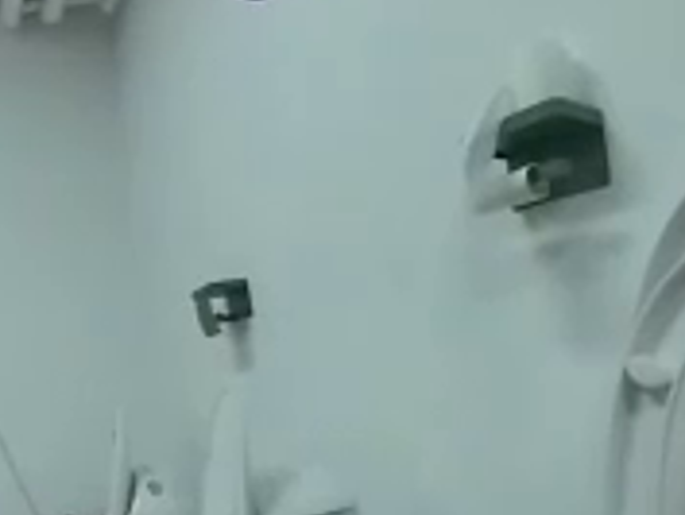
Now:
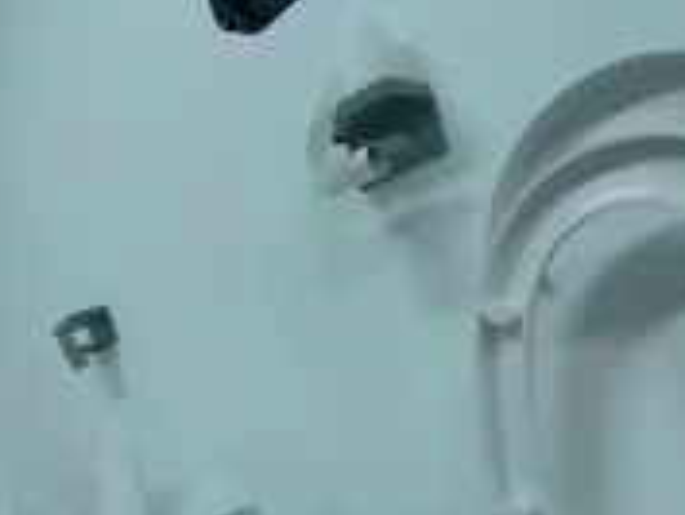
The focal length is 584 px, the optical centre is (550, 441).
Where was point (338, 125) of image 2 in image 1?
[501, 141]
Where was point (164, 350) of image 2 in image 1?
[298, 334]
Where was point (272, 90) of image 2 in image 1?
[441, 97]
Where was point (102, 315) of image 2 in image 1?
[241, 288]
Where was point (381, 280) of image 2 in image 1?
[522, 306]
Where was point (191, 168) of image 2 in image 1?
[350, 162]
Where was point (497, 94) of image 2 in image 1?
[671, 133]
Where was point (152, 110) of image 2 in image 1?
[321, 99]
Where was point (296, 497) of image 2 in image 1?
[397, 503]
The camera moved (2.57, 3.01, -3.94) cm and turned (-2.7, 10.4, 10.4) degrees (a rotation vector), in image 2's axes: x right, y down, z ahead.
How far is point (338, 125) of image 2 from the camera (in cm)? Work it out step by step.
Match in image 1: (501, 141)
Lens distortion: too large to triangulate
Depth ≈ 66.7 cm
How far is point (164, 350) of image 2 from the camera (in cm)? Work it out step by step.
Match in image 1: (298, 334)
Lens distortion: too large to triangulate
Depth ≈ 116.6 cm
